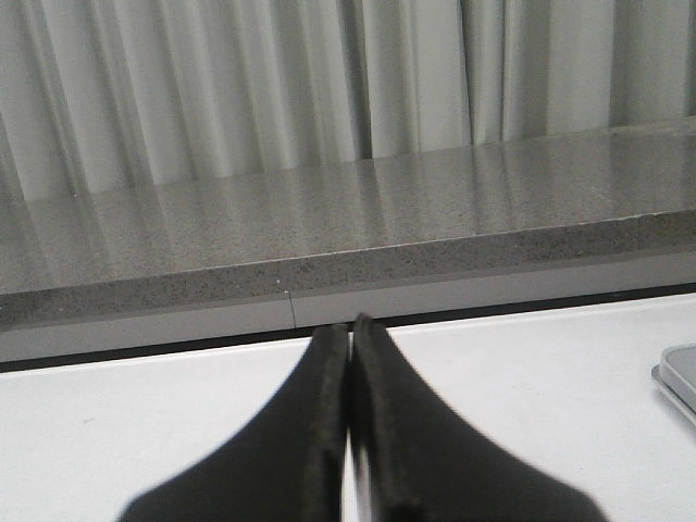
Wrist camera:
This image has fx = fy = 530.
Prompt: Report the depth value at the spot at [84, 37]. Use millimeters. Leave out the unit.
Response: 1058

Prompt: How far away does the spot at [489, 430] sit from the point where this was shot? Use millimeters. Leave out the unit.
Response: 417

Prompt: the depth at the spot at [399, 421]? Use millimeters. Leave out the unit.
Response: 78

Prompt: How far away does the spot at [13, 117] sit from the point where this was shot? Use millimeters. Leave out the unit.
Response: 1083

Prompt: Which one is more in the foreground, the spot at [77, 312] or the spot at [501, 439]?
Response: spot at [501, 439]

